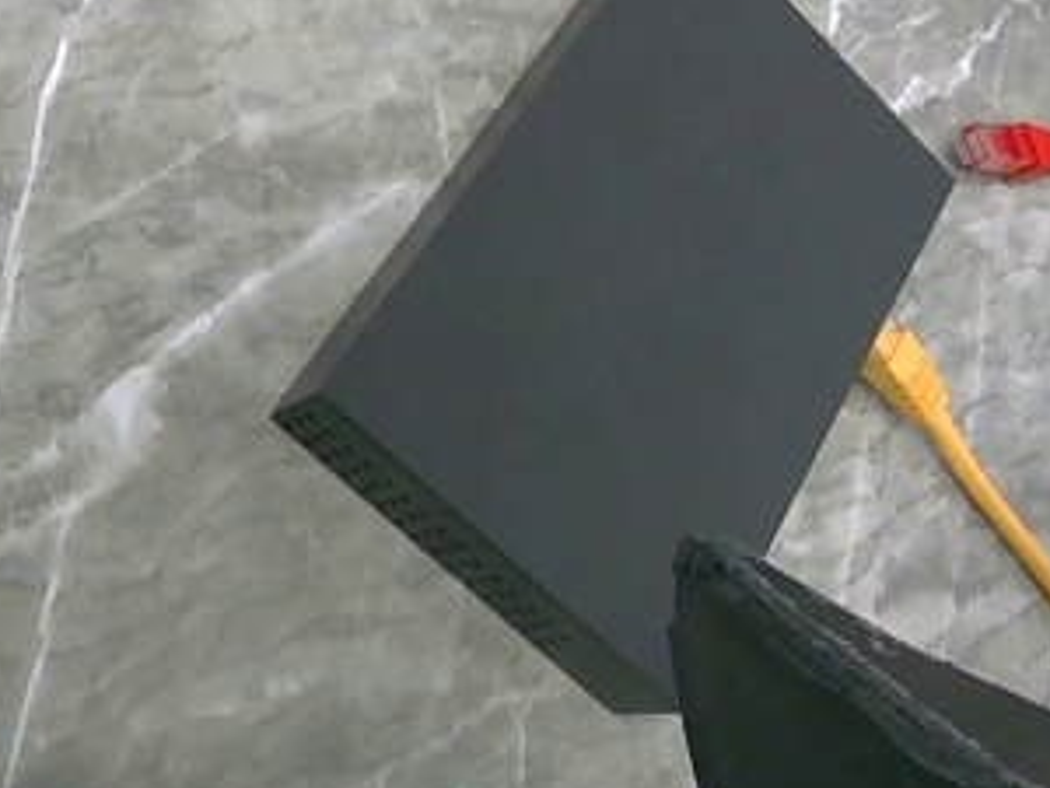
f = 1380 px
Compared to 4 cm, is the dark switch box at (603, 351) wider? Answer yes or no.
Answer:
Yes
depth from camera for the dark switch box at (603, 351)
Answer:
~28.1 cm
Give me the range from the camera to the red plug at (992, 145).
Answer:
~36.7 cm
